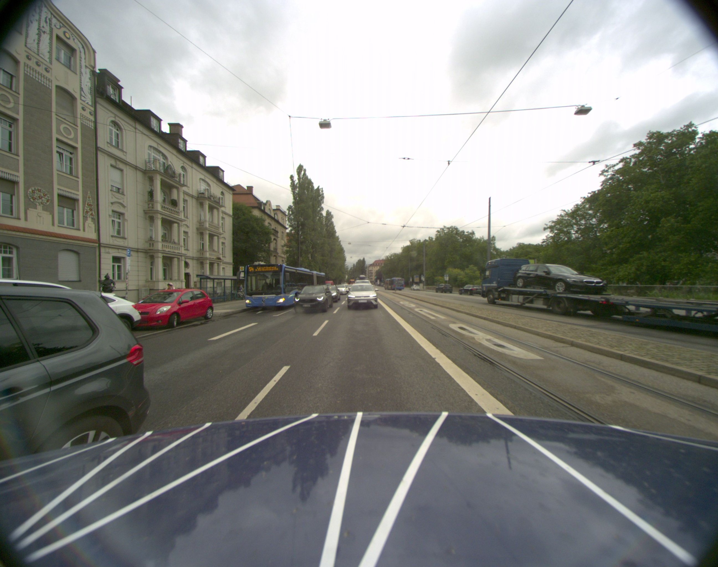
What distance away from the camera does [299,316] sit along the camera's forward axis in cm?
1331

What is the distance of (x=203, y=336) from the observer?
29.0 ft

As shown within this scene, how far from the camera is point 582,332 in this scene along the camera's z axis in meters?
8.14

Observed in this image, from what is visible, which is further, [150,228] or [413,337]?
[150,228]

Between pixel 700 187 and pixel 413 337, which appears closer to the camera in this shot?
pixel 413 337

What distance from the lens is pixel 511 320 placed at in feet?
31.3

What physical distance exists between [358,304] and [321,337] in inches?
264

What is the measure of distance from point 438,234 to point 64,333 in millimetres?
78546

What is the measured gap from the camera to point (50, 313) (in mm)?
1878

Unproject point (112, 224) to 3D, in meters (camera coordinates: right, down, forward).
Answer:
(-20.55, -5.11, 20.88)

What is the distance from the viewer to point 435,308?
592 inches

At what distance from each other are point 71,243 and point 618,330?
3070 centimetres

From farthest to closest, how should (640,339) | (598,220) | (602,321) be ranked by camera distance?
(598,220), (602,321), (640,339)

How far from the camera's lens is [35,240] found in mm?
15824

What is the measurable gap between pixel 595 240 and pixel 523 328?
58491mm

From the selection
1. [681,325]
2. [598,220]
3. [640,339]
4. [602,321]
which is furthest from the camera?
[598,220]

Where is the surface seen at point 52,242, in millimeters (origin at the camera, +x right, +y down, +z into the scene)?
(-20326, -2891, 16656)

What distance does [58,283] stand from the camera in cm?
1707

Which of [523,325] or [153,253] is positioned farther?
[153,253]

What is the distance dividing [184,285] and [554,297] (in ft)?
106

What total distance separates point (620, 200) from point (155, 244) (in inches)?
2492

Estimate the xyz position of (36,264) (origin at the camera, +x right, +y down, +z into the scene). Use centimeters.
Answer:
(-2043, -140, 1593)

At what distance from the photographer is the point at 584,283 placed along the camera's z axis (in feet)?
34.6
